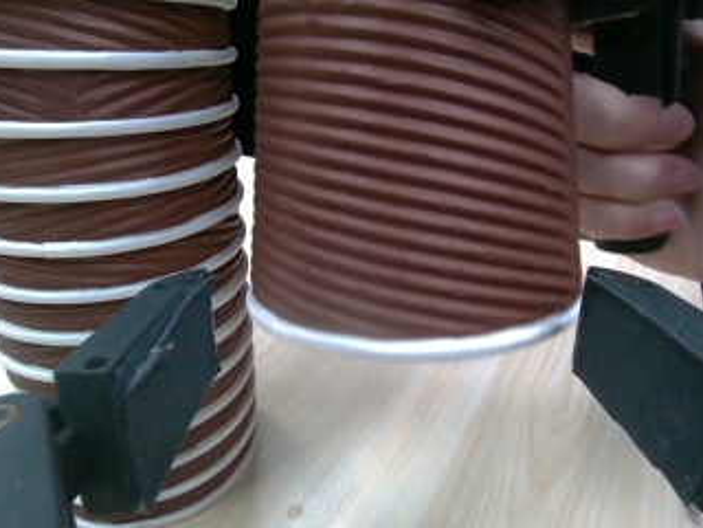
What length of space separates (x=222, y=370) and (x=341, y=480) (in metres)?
0.072

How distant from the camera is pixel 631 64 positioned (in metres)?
0.147

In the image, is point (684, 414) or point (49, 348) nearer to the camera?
point (684, 414)

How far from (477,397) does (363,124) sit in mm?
194

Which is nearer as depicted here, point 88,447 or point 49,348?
point 88,447

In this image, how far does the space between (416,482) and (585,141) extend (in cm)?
14.6

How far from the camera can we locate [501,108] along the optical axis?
0.088 metres

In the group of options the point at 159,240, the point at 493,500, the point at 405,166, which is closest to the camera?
the point at 405,166

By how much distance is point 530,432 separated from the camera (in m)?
0.225

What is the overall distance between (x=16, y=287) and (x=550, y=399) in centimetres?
23.6

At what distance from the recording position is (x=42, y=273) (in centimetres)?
12.6

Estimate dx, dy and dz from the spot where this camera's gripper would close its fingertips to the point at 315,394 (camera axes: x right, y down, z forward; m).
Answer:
(-0.028, 0.059, 0.129)

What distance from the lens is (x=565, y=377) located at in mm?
262

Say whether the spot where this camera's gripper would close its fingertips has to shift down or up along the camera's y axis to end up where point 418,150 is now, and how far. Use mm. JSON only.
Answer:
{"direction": "up", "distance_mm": 28}

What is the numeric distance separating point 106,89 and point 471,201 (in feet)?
0.291

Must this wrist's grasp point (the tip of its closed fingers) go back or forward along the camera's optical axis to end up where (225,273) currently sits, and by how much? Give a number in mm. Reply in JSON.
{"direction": "forward", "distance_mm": 46}

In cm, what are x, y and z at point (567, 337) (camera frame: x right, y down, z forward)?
(13.5, 4.6, 29.6)

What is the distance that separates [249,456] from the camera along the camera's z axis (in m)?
0.201

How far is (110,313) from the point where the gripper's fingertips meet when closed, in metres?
0.080

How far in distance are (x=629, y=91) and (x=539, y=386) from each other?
0.161m

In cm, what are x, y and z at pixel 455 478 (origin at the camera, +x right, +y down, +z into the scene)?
(4.4, 9.0, 20.0)

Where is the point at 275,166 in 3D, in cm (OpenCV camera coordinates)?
(-1.6, -2.0, 9.9)

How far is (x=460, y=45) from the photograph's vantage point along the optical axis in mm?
85

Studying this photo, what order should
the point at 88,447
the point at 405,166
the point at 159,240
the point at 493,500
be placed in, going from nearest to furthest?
1. the point at 88,447
2. the point at 405,166
3. the point at 159,240
4. the point at 493,500

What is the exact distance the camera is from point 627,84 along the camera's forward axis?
14.8cm

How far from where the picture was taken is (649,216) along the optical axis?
0.510 feet

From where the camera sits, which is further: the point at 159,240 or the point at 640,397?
the point at 159,240
